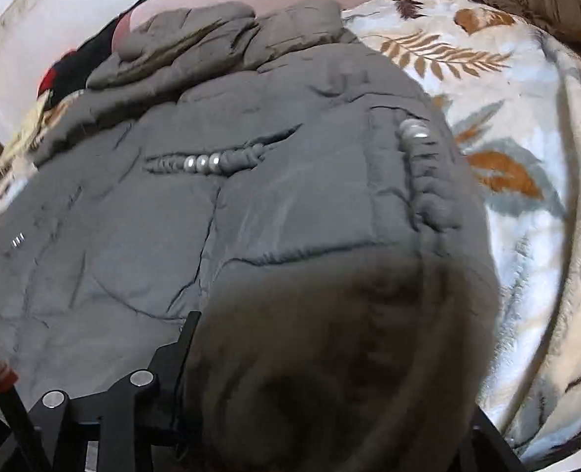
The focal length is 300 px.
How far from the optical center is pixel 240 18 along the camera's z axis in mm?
302

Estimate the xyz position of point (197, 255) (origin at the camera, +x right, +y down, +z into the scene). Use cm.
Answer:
(-4.3, 0.9, 13.5)

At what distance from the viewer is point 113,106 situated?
11.79 inches

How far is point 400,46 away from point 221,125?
245 millimetres

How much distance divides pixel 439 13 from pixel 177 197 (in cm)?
48.3

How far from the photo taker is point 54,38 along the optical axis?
68.6cm

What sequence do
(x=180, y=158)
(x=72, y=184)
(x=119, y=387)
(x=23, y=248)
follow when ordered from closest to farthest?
(x=119, y=387) < (x=180, y=158) < (x=23, y=248) < (x=72, y=184)

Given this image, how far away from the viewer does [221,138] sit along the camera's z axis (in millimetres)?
184

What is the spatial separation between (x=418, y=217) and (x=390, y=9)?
0.518 metres

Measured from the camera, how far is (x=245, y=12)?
1.125 ft

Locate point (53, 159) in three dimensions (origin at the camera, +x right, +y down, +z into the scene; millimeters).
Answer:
(-358, -123, 349)

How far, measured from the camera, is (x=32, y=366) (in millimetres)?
114

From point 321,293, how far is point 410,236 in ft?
0.097

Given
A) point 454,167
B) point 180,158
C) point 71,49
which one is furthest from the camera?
point 71,49

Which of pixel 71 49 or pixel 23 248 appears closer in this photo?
pixel 23 248

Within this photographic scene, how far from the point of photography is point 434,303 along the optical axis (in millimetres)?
71

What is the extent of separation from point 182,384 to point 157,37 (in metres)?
0.454

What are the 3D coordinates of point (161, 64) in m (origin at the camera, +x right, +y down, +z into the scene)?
(-0.152, -0.214, 0.307)

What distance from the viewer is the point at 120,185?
196 mm

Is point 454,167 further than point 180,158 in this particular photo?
No

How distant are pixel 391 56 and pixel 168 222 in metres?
0.282

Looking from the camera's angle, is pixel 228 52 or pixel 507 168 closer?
pixel 507 168

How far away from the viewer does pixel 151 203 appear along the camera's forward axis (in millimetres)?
164
